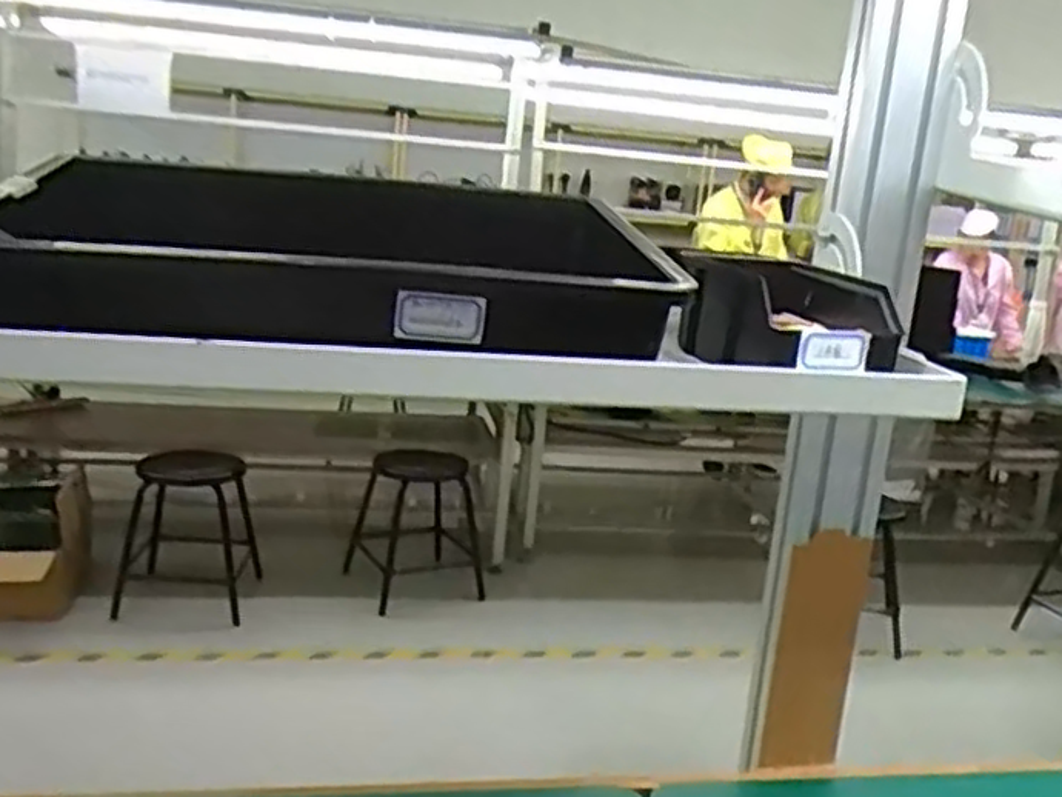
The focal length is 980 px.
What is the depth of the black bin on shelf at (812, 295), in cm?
72.2
